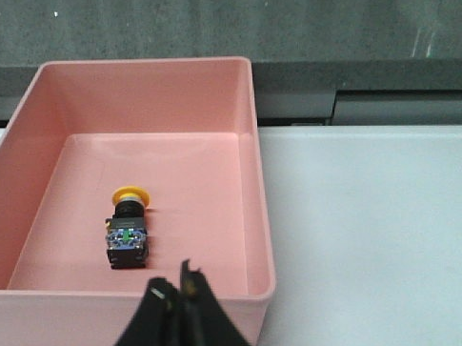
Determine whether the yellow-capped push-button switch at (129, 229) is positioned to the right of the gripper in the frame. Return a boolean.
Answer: false
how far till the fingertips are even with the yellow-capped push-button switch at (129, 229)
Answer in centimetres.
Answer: 29.5 cm
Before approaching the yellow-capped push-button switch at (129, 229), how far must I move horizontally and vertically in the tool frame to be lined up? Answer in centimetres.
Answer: left: 4.3 cm / down: 12.2 cm
